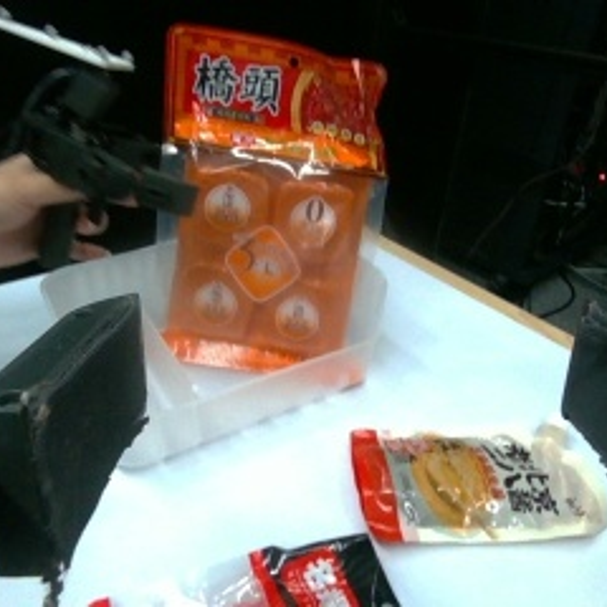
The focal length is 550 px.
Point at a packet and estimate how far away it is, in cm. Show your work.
Location: (496, 486)
Edges: (358, 489), (598, 480)
Size in the image = sqrt((598 - 358)**2 + (489 - 480)**2) = 240 px
True size ~ 16.4 cm
Depth = focal length * true size / size in the image = 550 * 16.4 / 240 = 37.6 cm
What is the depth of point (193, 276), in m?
0.449
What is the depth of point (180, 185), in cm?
36.1
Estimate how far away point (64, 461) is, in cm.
7.1
